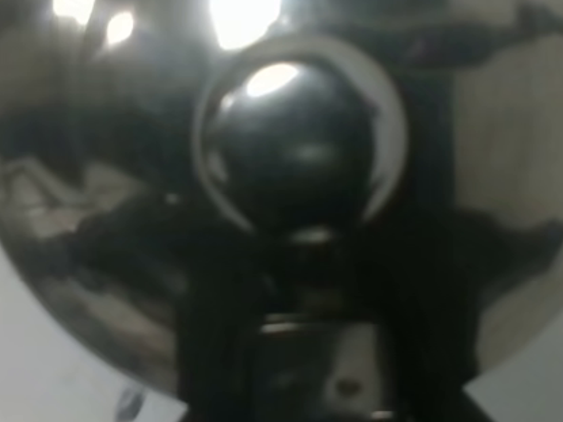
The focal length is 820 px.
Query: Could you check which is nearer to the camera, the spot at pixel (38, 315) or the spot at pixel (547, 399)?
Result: The spot at pixel (38, 315), I think.
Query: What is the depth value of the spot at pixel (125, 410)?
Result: The spot at pixel (125, 410) sits about 27.8 centimetres away.
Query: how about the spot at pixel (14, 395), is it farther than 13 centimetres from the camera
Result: Yes
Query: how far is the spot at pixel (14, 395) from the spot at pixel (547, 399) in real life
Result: About 20.4 centimetres apart.
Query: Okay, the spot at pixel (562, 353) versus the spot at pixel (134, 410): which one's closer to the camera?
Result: The nearer one is the spot at pixel (134, 410).
